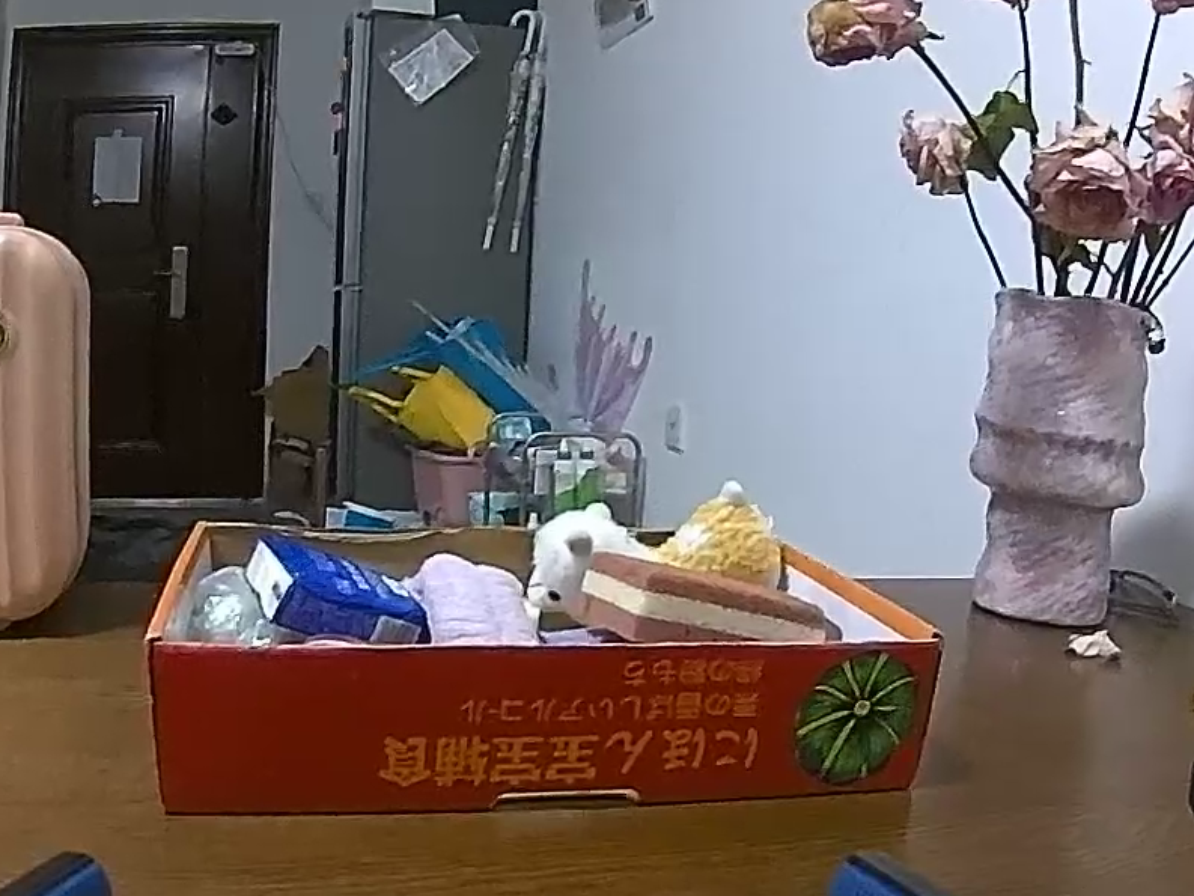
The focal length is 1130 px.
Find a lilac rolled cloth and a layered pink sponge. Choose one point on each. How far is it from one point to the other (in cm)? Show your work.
Lilac rolled cloth: pixel (464, 595), depth: about 50.5 cm
Layered pink sponge: pixel (700, 603), depth: about 48.9 cm
Gap across the image: about 10.4 cm
Depth gap = 50.5 - 48.9 = 1.6 cm
Straight-line distance = sqrt(gap across the image^2 + depth gap^2) = sqrt(10.4^2 + 1.6^2) = 10.5 cm
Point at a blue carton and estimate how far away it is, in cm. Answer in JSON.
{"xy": [328, 591], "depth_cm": 48.5}
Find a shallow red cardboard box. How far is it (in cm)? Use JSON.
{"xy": [541, 741], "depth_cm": 43.7}
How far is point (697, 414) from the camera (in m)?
2.033
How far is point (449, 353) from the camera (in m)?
2.871
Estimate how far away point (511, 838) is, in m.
0.422
